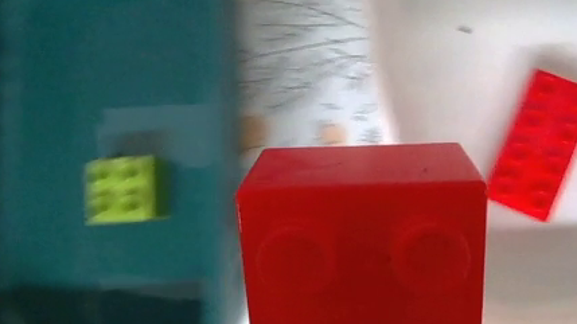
Input: If the image were mirrored left to right before planning, on which side, right or left, would the lime-green brick seen at 124,187 appear?
Output: right
Input: To keep the skewed red lego seen at 531,168 in the shot while discarding one half, right or left, which half goes?
Output: left
Input: If the skewed red lego seen at 531,168 is towed to the right on screen, is it being pulled toward the lime-green brick seen at 124,187?
Output: no
